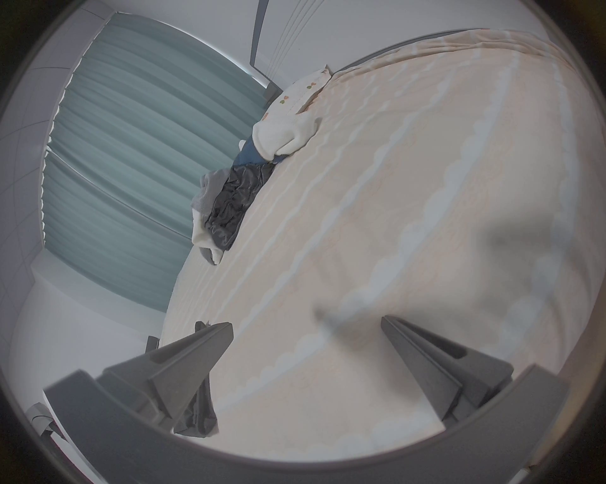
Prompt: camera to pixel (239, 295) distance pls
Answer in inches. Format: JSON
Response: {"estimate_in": 9.4}

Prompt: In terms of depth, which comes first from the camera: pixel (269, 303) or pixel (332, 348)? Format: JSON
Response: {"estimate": "pixel (332, 348)"}

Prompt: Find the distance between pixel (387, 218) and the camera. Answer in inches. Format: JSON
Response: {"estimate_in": 4.5}

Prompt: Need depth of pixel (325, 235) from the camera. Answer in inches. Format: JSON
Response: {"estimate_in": 6.2}

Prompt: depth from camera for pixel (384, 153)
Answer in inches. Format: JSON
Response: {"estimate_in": 5.6}

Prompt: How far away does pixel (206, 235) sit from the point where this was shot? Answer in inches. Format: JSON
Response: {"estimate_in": 15.2}

